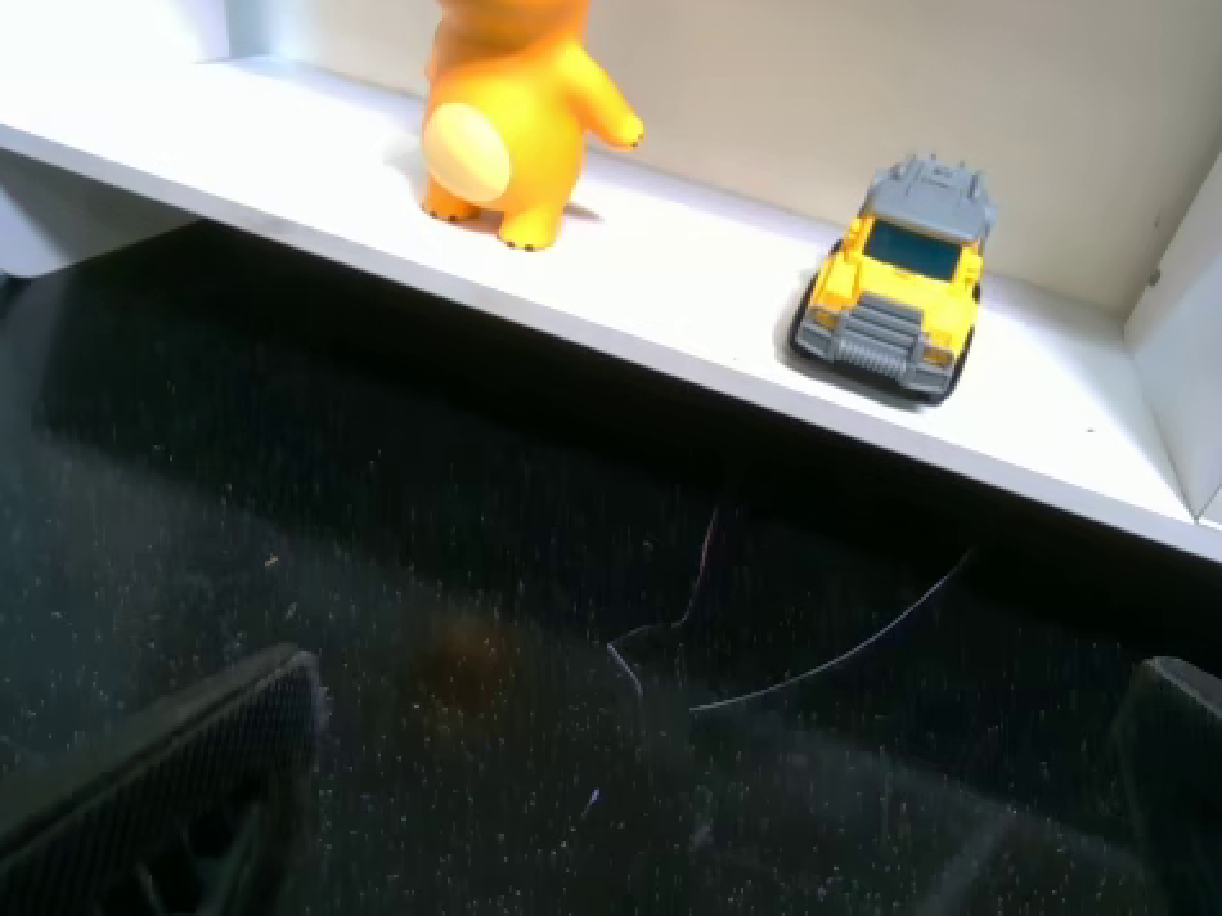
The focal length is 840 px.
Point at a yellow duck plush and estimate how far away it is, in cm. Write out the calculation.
Location: (526, 93)
Edges: (425, 119), (639, 119)
Apparent size = 639 − 425 = 214 px
True size ≈ 8.3 cm
Depth = focal length × true size / apparent size = 840 × 8.3 / 214 = 32.6 cm
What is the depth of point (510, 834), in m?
0.240
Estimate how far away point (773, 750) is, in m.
0.284
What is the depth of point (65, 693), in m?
0.247
